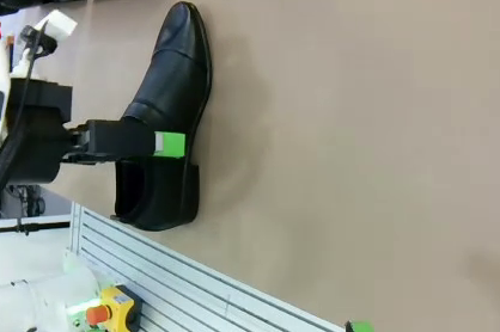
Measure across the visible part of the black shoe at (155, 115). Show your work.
True span ≈ 8.7 cm
Edge pixels: (125, 112), (199, 120)
Apparent span = √((199 − 125)² + (120 − 112)²) = 74 px
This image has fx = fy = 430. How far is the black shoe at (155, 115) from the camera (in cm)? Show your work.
Depth = focal length × true span / apparent span = 430 × 8.7 / 74 = 50.6 cm
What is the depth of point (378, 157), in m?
0.37
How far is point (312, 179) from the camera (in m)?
0.42
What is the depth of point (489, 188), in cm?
30.4
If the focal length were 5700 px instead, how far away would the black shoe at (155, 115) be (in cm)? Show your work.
Depth = focal length × true span / apparent span = 5700 × 8.7 / 74 = 670.1 cm
